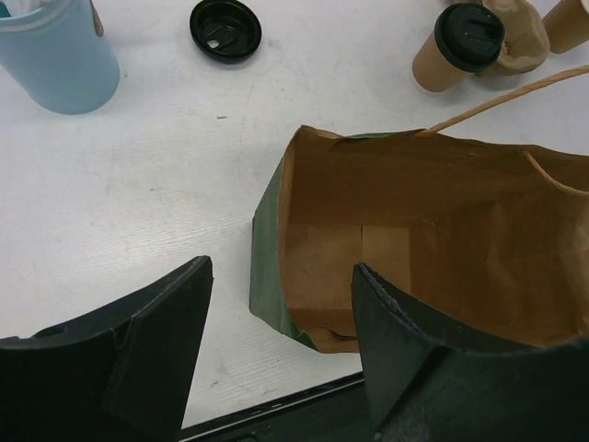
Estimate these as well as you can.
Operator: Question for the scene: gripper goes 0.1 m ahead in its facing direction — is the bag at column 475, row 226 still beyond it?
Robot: yes
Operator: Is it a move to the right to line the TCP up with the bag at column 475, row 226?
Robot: yes
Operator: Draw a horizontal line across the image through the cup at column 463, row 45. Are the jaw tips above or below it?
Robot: below
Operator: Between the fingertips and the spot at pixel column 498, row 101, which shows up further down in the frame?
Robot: the fingertips
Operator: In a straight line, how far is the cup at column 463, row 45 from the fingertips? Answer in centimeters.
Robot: 41.1
